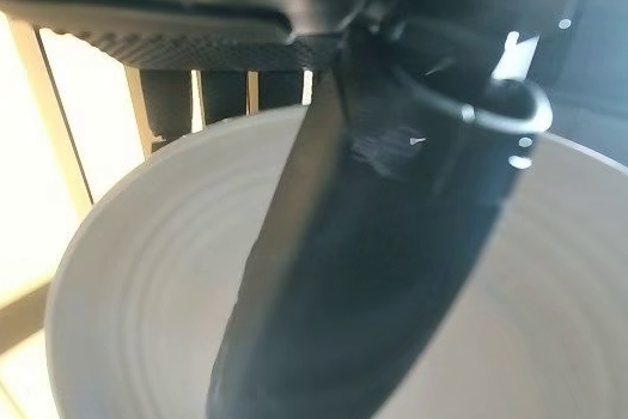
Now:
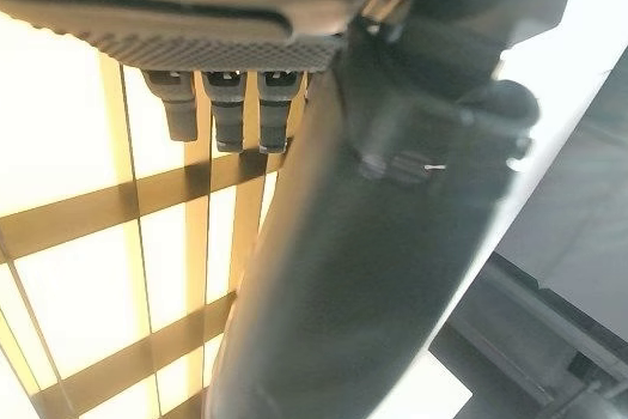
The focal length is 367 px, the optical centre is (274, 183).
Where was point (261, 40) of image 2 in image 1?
on the gripper
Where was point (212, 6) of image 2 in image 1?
on the gripper
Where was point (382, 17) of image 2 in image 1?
on the gripper
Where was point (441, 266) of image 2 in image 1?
on the gripper
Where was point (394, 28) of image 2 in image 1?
on the gripper
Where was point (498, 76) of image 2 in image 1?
on the gripper
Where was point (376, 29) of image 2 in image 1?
on the gripper
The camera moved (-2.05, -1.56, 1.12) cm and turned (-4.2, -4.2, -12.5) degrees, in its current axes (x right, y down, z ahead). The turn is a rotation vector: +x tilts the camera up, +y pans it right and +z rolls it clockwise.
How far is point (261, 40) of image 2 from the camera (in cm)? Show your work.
In image 1: it moves with the camera, so can't triangulate
Estimated depth ≈ 6.5 cm
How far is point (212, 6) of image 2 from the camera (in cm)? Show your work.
In image 1: it moves with the camera, so can't triangulate
Estimated depth ≈ 5.5 cm
